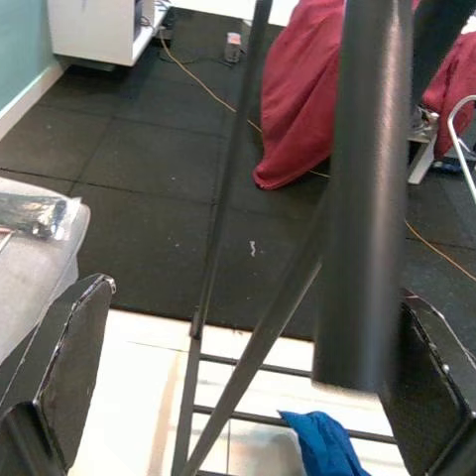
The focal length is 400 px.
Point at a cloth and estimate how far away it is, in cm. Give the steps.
Position in the image: (328, 451)
Endpoints: (302, 453), (346, 433)
Apparent span = √((346 - 302)² + (453 - 433)²) = 48 px
True span ≈ 8.9 cm
Depth = focal length × true span / apparent span = 400 × 8.9 / 48 = 74.2 cm
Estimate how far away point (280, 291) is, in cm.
28.2
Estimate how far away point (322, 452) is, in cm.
67.6
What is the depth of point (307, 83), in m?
1.247
